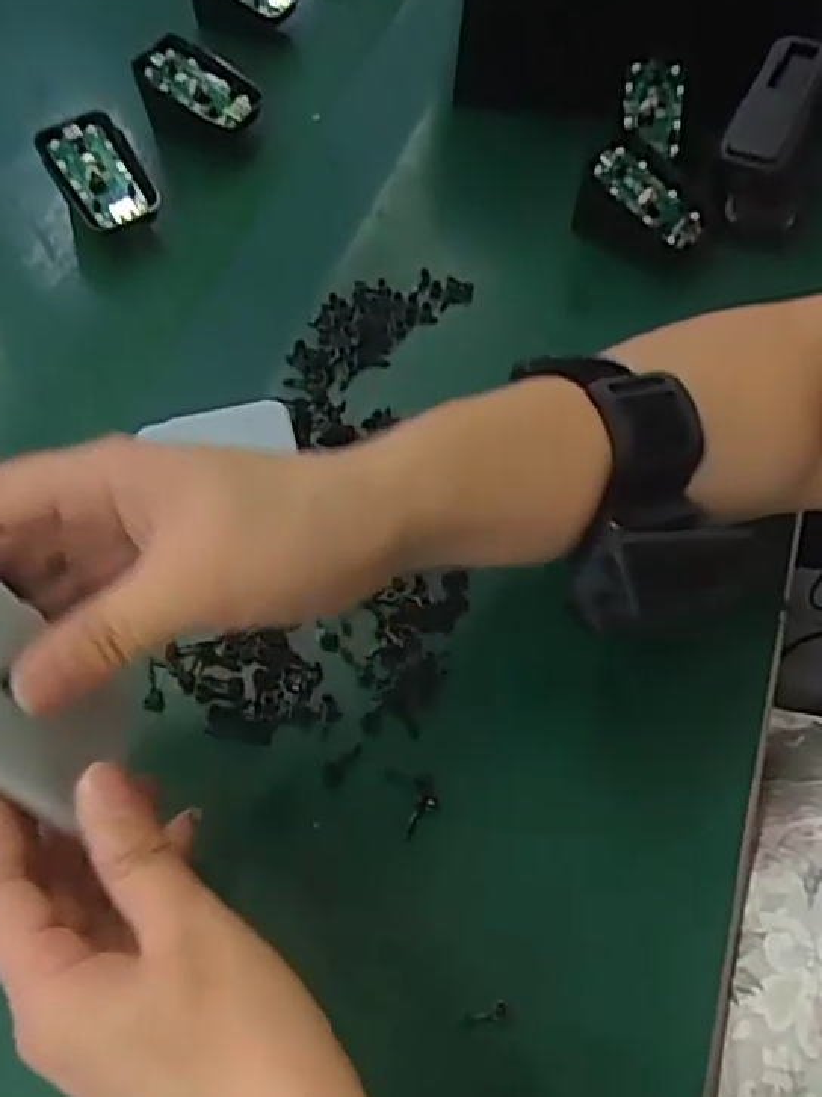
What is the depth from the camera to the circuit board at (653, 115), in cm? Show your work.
Opposite edges: (673, 62), (665, 160)
Physical size parallel to the image plane ≈ 5.6 cm
Size in pixels = sqrt((673 - 665)^2 + (160 - 62)^2) = 98 px
Focal length ≈ 900 px
Distance from the camera = focal length * physical size / size in pixels = 900 * 5.6 / 98 = 51.4 cm
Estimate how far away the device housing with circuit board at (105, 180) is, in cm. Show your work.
Opposite edges: (68, 121), (128, 228)
Physical size parallel to the image plane ≈ 6.5 cm
Size in pixels = sqrt((128 - 68)^2 + (228 - 121)^2) = 123 px
Distance from the camera = focal length * physical size / size in pixels = 900 * 6.5 / 123 = 47.6 cm
